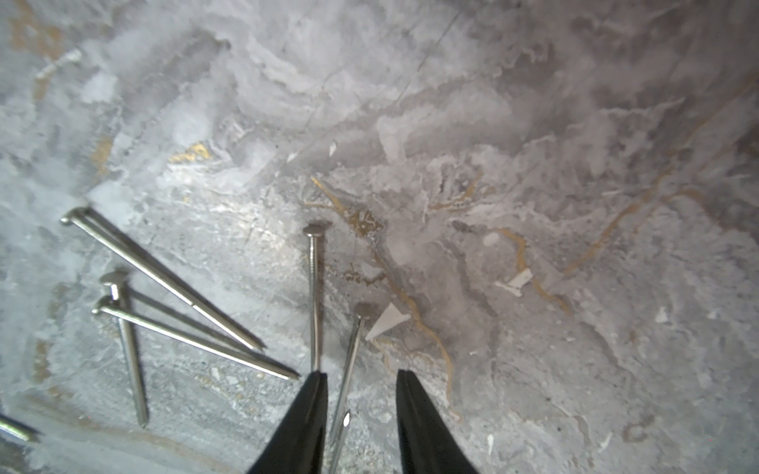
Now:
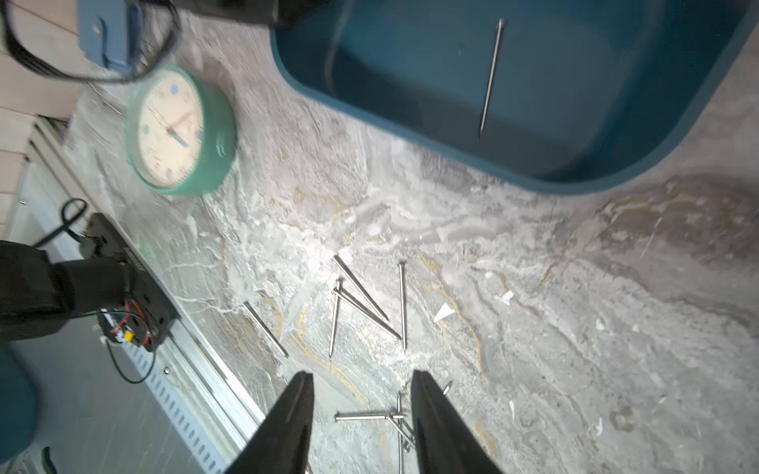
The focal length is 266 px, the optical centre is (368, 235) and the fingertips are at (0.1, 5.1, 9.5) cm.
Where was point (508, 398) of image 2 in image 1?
[488, 433]
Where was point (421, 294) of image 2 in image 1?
[337, 290]
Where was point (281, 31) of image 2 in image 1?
out of view
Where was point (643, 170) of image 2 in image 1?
out of view
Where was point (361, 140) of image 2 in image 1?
out of view
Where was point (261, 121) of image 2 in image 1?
out of view
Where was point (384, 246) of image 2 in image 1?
[227, 176]
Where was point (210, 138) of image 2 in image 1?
out of view
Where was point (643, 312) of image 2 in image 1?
[738, 288]
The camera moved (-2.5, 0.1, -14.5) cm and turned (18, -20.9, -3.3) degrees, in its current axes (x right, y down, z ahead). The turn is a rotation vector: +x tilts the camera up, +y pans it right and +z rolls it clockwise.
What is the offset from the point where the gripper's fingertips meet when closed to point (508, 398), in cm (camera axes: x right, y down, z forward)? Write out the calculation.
In image 1: (488, 433)
Lens distortion: small
Corrected for the turn = (488, 433) rotated by (-18, 20.9, 3.3) degrees = (725, 770)
Parallax in y = 770 − 398 = 372 px
Pixels from centre = 770 − 235 = 535 px
Depth = (focal length × move down − pixels from centre × move ahead) / parallax = (266 × 0.1 − 535 × (-14.5)) / 372 = (26.6 − (-7757.5)) / 372 = 7784.1 / 372 = 20.9 cm
Right of the camera ≈ 11.1 cm
Down from the camera ≈ 12.0 cm
From the fingertips = (right, down, depth) − fingertips = (11.1, 12.0, 20.9) − (0.1, 5.1, 9.5) = (11.0, 6.9, 11.4) cm
Between the fingers? no
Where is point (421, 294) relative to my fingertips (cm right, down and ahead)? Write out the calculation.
In image 1: (337, 290)
Lens distortion: small
Corrected for the turn = (337, 290) rotated by (-18, 20.9, 3.3) degrees = (432, 391)
Parallax in y = 391 − 294 = 97 px
Pixels from centre = 391 − 235 = 156 px
Depth = (focal length × move down − pixels from centre × move ahead) / parallax = (266 × 0.1 − 156 × (-14.5)) / 97 = (26.6 − (-2262)) / 97 = 2288.6 / 97 = 23.6 cm
Right of the camera ≈ 4.7 cm
Down from the camera ≈ 4.9 cm
From the fingertips = (right, down, depth) − fingertips = (4.7, 4.9, 23.6) − (0.1, 5.1, 9.5) = (4.6, -0.2, 14.1) cm
Between the fingers? no
